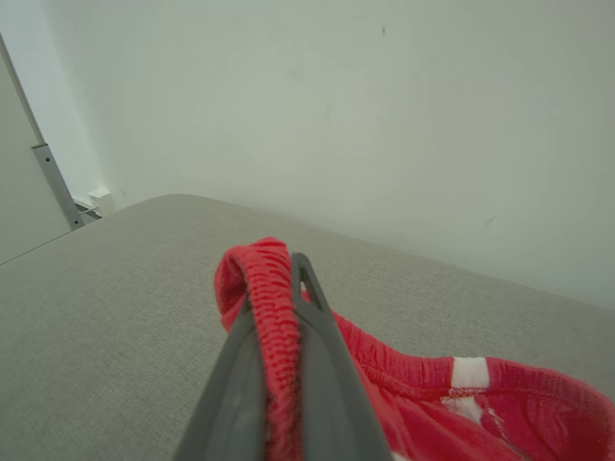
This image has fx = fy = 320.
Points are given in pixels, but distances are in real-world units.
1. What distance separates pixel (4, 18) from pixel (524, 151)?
1229 millimetres.
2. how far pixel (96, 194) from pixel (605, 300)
1315 millimetres.
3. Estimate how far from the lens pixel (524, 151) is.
408 millimetres.
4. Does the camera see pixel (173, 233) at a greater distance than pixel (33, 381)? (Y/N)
Y.
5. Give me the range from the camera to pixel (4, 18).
789 millimetres.
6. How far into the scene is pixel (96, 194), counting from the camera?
1052 millimetres.
